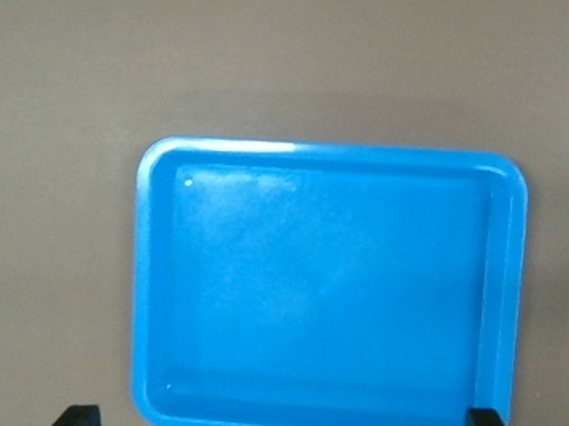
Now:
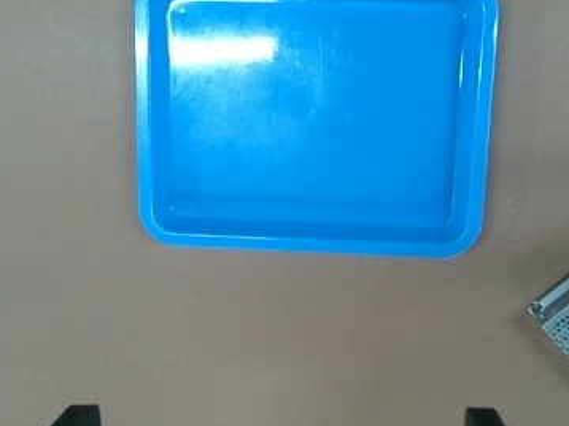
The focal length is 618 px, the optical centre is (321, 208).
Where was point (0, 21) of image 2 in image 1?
out of view
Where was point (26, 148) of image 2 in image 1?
[15, 314]
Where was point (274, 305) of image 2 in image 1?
out of view
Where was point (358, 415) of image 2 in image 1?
out of view
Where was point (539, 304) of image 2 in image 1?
out of view
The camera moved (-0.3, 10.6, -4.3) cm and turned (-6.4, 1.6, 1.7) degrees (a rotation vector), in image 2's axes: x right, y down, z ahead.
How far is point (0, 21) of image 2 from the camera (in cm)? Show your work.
Match in image 1: out of view, so can't triangulate
Estimated depth ≈ 60.3 cm
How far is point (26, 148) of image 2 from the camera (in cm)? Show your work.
Match in image 1: (15, 314)
Lens distortion: small
Without the rotation = (15, 314) rotated by (6.4, -1.6, -1.7) degrees = (0, 254)
Shift in y = 254 - 148 = 106 px
Pixels from centre = 254 - 208 = 46 px
Depth = (focal length × move down - pixels from centre × move ahead) / shift = (618 × 10.6 - 46 × (-4.3)) / 106 = (6550.8 - (-197.8)) / 106 = 6748.6 / 106 = 63.7 cm
